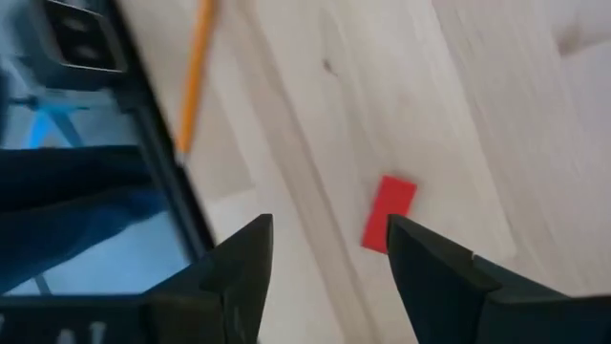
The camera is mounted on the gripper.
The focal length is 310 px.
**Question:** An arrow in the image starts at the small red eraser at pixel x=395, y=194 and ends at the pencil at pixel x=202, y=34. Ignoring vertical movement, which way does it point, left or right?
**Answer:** Left

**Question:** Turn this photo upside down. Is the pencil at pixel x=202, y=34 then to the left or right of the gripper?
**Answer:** Right

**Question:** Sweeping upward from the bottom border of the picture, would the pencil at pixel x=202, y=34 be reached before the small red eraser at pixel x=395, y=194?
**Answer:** No

